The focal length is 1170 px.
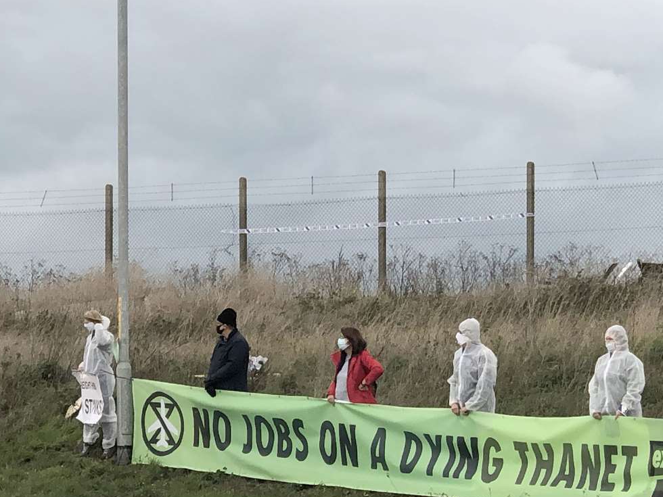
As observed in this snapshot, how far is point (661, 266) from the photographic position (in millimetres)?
22138

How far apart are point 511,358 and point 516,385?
0.90 m

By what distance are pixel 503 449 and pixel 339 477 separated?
2.15 metres

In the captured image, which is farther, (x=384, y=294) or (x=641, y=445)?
(x=384, y=294)

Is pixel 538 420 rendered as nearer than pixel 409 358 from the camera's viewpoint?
Yes

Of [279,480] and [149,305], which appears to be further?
[149,305]

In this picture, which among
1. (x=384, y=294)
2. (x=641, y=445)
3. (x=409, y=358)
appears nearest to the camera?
(x=641, y=445)

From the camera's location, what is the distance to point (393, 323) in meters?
20.9

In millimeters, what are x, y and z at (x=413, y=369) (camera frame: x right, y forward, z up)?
(1266, 18077, -1881)

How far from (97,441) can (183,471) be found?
1.89 meters

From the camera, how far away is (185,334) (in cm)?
2177

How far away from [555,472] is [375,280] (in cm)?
1064

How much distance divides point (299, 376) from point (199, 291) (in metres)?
6.05

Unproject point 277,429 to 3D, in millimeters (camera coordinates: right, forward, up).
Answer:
(-690, 14753, -2287)

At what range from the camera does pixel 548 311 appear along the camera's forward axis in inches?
811

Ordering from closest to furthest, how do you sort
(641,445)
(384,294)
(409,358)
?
(641,445) → (409,358) → (384,294)

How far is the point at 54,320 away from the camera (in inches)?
922

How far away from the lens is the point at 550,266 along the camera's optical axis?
2229cm

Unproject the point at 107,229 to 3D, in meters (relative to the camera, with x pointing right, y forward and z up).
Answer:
(-4.88, 25.64, 0.41)

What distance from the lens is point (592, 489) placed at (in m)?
12.6

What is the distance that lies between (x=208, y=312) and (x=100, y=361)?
6467 millimetres

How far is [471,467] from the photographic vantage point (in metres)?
13.4

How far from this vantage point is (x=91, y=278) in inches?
1005
